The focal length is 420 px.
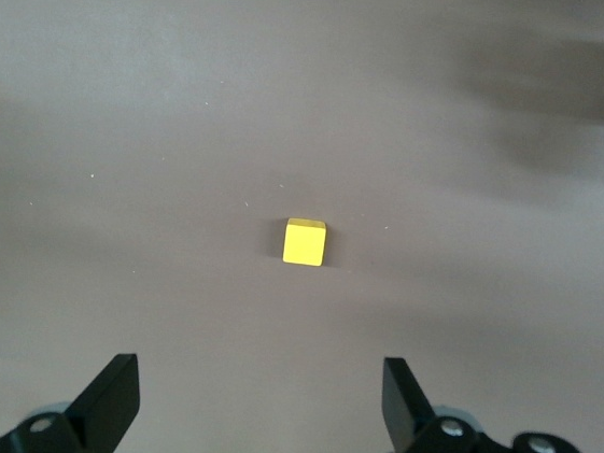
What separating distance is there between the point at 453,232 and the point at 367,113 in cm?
19.8

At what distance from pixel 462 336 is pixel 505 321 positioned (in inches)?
2.46

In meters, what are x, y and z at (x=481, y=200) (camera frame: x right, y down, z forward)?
(0.238, -0.034, 0.556)

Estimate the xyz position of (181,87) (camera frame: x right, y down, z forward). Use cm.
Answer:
(-15.9, -18.3, 53.8)

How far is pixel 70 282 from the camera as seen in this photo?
603 millimetres

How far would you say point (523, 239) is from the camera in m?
0.565

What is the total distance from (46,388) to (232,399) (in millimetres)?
293

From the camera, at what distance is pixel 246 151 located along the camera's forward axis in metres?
0.553

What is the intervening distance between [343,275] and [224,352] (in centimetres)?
21.2

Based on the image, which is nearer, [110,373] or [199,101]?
[110,373]

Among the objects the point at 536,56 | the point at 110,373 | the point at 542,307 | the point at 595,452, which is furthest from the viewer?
the point at 595,452

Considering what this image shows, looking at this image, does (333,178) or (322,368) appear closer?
(333,178)

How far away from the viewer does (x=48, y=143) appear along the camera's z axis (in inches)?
22.05

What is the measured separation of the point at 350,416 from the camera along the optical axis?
632mm

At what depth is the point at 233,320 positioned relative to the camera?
23.87 inches

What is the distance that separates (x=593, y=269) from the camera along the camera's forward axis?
57.1 cm

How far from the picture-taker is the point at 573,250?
1.857 ft

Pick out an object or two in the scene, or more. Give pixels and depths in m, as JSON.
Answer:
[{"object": "block", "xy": [304, 242], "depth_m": 0.527}]
